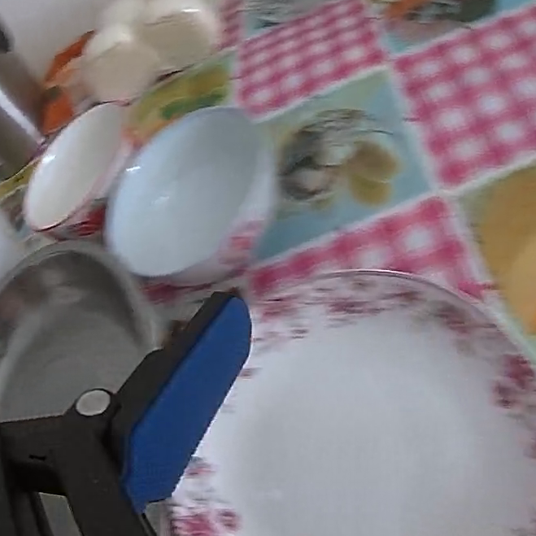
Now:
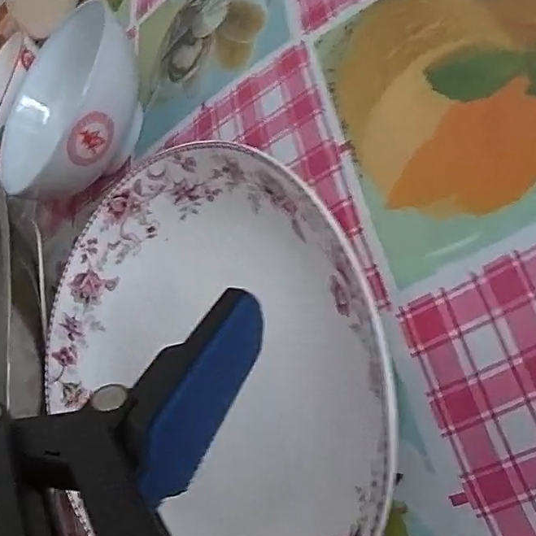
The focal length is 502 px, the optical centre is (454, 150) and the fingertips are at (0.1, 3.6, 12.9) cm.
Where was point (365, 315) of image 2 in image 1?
out of view
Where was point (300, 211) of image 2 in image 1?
[476, 334]
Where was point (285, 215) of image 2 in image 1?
[453, 334]
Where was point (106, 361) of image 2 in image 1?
[229, 436]
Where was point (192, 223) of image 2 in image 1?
[346, 331]
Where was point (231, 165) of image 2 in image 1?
[410, 292]
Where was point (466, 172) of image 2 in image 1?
out of view
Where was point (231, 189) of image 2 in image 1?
[399, 309]
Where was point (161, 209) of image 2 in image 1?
[316, 316]
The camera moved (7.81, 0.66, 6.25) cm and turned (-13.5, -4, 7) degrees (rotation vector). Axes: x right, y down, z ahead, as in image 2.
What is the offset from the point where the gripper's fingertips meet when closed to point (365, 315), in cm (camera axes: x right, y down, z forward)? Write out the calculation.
In image 1: out of view, so can't triangulate
Depth ~ 12.3 cm
Right of the camera ~ -2.3 cm
Down from the camera ~ 4.2 cm
Offset = (right, down, depth) - fingertips = (-2.3, 4.2, 12.3) - (0.1, 3.6, 12.9) = (-2.4, 0.6, -0.6) cm
Would closing now pinch that exact spot? maybe
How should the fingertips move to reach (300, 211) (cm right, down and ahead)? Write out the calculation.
In image 1: (476, 334)
Lens distortion: small
Corrected for the turn = (476, 334) rotated by (13.5, 4, -7) degrees = (523, 203)
Parallax in x = 523 - 300 = 223 px
Pixels from centre = 523 - 454 = 69 px
Depth = (focal length * move right - pixels from centre * move ahead) / parallax = (502 * 7.81 - 69 * 6.25) / 223 = (3920.62 - 431.25) / 223 = 3489.37 / 223 = 15.6 cm
Right of the camera ~ -5.0 cm
Down from the camera ~ 2.0 cm
Offset = (right, down, depth) - fingertips = (-5.0, 2.0, 15.6) - (0.1, 3.6, 12.9) = (-5.1, -1.6, 2.7) cm
Would closing now pinch that exact spot? no
